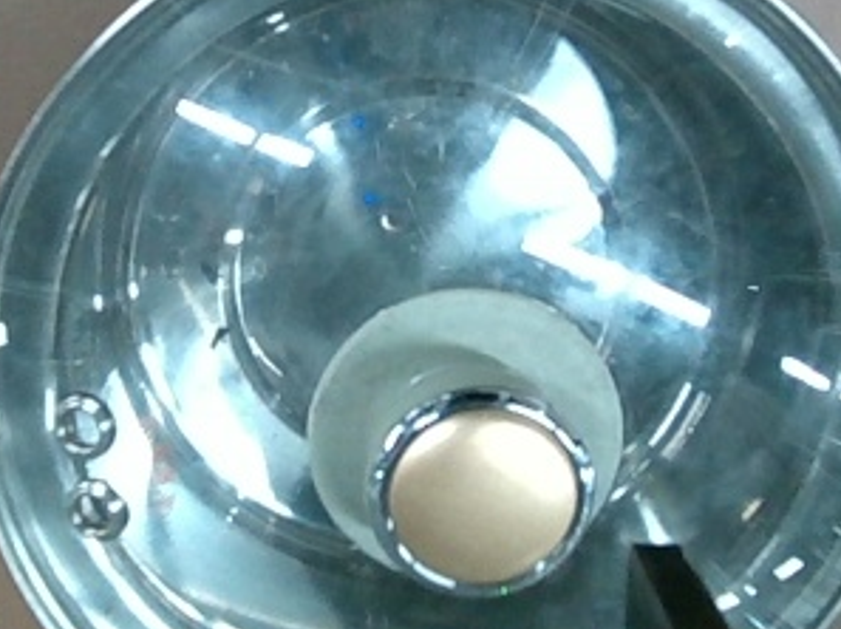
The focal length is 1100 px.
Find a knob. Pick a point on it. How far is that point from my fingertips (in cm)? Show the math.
Where the fingertips would meet: pixel (305, 600), depth ~ 16.4 cm
Knob: pixel (482, 491), depth ~ 21.4 cm
Forward = object depth - fingertip depth = 21.4 - 16.4 = 5.0 cm
Right of the fingertips ~ 3.1 cm
Down from the fingertips ~ -0.3 cm
Straight-line distance = sqrt(forward**2 + right**2 + down**2) = sqrt(5.0**2 + 3.1**2 + (-0.3)**2) = 5.9 cm
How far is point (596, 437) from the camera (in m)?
0.229
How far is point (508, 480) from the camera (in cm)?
21.3
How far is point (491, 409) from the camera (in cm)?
21.3
